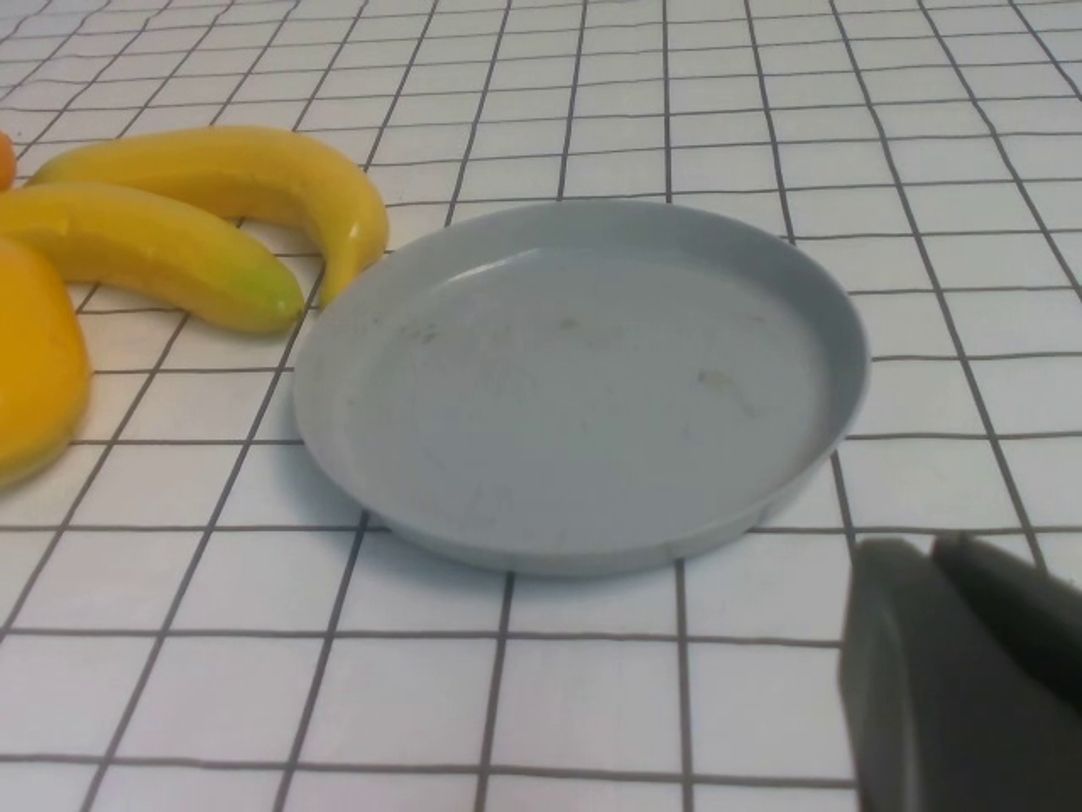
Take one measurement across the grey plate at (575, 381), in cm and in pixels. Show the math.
True span ≈ 18.4 cm
Edge pixels: (295, 388), (866, 388)
Span in pixels = 866 − 295 = 571 px
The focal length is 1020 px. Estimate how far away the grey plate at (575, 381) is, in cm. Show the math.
Distance = focal length × true span / span in pixels = 1020 × 18.4 / 571 = 32.9 cm
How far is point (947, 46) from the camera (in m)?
0.53
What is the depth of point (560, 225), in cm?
41.4
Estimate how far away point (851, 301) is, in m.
0.35
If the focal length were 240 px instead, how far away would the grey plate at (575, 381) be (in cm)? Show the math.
Distance = focal length × true span / span in pixels = 240 × 18.4 / 571 = 7.7 cm
